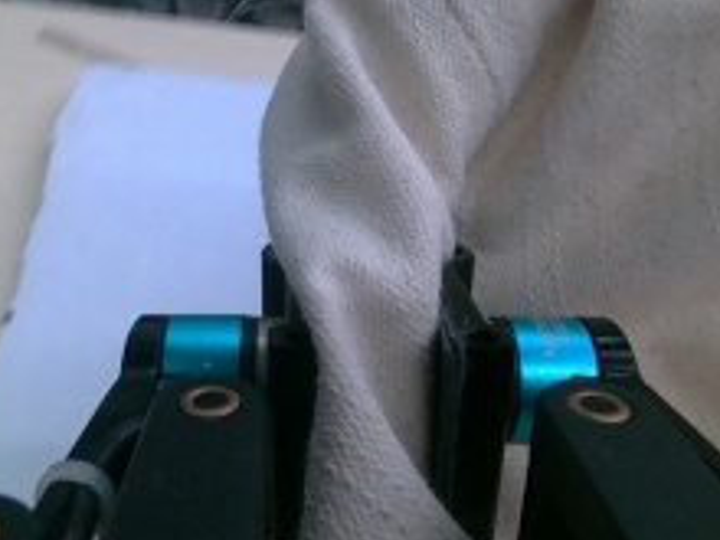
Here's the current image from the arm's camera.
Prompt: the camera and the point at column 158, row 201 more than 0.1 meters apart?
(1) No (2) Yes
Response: 2

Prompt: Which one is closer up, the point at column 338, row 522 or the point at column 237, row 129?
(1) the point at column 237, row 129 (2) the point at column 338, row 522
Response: 2

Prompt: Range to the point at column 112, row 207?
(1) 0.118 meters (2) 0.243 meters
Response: 2

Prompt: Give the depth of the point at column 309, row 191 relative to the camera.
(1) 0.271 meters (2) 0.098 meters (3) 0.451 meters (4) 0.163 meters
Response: 2

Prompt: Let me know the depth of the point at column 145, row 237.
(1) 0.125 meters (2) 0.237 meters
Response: 2

